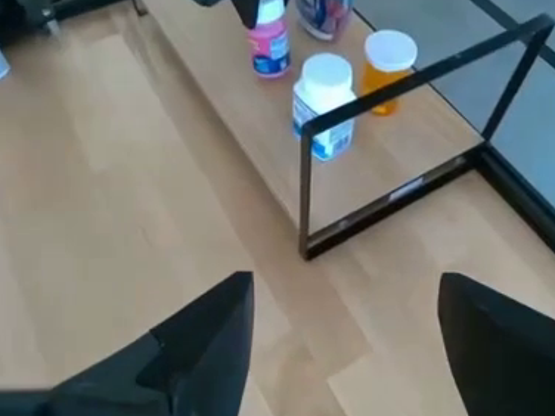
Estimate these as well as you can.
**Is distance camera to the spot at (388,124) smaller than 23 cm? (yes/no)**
no

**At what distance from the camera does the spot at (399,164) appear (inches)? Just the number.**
17.1

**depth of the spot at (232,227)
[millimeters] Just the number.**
455

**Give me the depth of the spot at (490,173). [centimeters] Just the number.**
46.8

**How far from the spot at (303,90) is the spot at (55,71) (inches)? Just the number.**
13.3

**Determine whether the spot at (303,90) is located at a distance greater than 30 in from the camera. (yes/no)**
no

